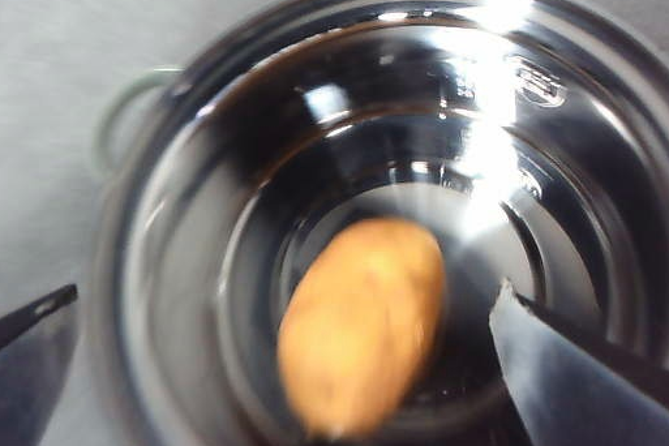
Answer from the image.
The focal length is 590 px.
How wide is the potato seen at <361, 320> from the gripper's point of view? Tell me briefly. Close to 6.1 centimeters.
The length of the potato seen at <361, 320> is what? Tell me briefly. Around 9.3 centimeters long.
